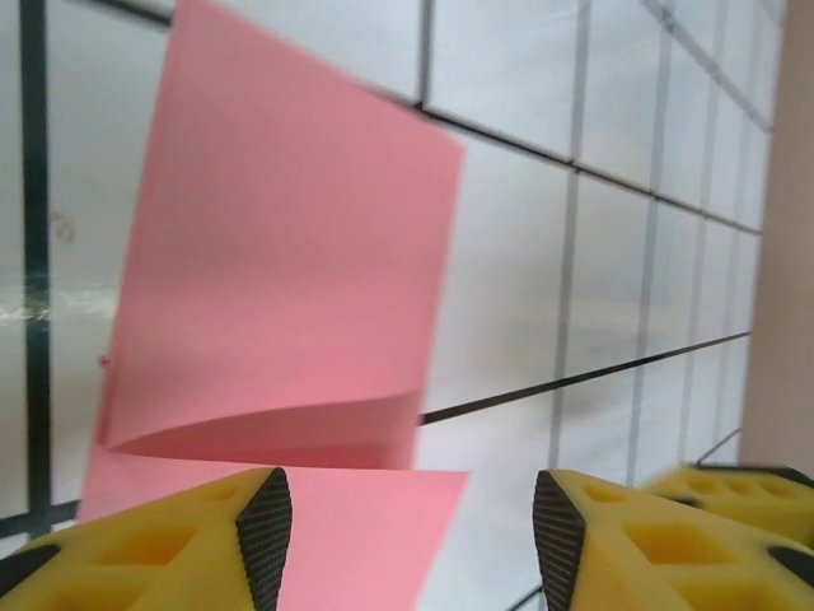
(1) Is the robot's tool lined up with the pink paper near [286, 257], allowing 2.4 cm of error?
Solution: no
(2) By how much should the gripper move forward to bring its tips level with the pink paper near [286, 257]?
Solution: ~52 mm
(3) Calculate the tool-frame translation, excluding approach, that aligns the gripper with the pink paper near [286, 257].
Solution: 32 mm to the left, 27 mm up
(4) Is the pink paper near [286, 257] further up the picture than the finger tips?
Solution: yes
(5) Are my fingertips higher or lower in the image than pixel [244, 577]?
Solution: higher
